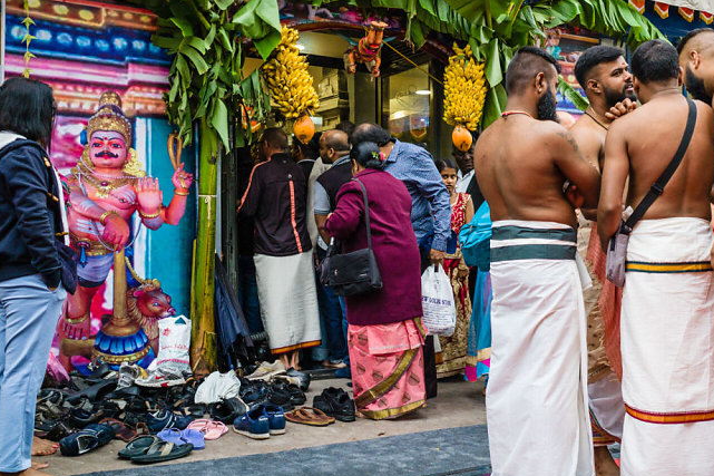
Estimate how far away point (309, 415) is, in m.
5.555
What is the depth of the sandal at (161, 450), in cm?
466.0
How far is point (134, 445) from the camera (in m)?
4.656
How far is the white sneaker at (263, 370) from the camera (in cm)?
669.9
